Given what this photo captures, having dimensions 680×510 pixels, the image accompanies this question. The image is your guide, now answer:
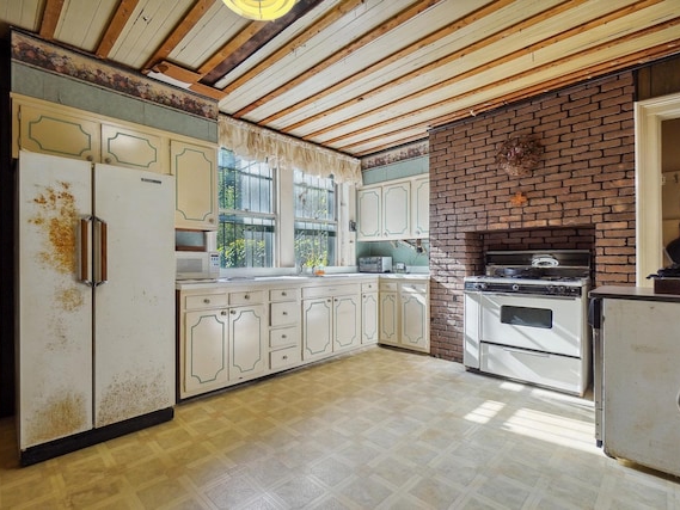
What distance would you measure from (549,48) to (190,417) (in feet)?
12.0

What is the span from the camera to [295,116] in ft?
12.1

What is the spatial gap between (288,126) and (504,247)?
270cm

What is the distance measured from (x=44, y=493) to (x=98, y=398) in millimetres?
549

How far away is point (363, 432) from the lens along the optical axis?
2.30m

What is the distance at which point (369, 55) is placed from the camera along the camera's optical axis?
8.55ft

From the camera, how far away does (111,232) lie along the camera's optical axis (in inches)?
86.5

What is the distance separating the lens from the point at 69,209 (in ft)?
6.75

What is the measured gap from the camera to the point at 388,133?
424 cm

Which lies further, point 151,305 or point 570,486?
point 151,305

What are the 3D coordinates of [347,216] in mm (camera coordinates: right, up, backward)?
(97, 542, -5051)

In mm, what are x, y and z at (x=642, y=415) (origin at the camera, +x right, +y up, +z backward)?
(1600, -849, -1929)

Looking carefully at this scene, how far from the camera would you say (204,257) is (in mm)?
3408

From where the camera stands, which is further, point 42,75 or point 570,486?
point 42,75

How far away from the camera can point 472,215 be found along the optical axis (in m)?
3.77

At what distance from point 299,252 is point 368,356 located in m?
1.54

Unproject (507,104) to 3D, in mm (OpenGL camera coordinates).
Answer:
(1616, 1458, -3491)

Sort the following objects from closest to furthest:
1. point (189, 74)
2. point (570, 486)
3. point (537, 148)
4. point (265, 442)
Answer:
point (570, 486) < point (265, 442) < point (189, 74) < point (537, 148)

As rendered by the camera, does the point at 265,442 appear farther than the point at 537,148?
No

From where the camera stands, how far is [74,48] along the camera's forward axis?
8.07 feet

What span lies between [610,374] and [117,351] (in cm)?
294

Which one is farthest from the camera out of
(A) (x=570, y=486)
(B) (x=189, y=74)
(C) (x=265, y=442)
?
(B) (x=189, y=74)

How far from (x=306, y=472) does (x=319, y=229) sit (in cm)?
333
